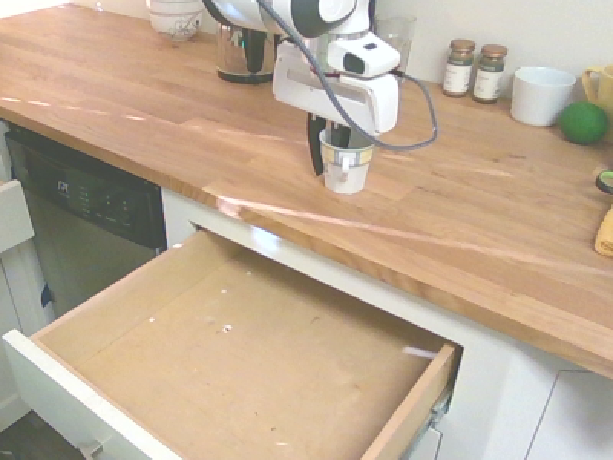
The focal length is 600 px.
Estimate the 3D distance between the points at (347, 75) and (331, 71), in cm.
2.8
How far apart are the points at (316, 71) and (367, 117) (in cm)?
9.2
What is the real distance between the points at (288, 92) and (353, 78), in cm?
13.1
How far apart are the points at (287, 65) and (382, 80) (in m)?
0.157
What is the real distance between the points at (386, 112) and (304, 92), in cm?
13.5
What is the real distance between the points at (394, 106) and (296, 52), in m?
0.166
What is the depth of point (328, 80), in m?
0.804
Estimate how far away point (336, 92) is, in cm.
79.9
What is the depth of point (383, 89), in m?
0.744
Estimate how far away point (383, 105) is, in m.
0.749
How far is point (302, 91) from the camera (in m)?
0.844
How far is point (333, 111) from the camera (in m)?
0.815
